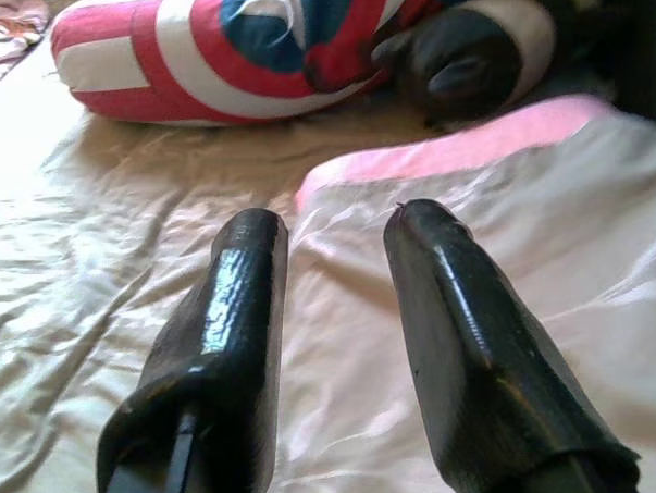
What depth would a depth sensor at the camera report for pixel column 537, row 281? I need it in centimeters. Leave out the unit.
30.7

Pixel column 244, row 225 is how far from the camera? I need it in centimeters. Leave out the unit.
8.3

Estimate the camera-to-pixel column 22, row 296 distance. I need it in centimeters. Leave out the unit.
57.2

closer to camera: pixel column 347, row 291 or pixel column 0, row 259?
pixel column 347, row 291

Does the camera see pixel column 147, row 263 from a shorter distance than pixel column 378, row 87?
Yes

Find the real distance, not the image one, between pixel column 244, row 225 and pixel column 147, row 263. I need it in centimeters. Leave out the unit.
55.1

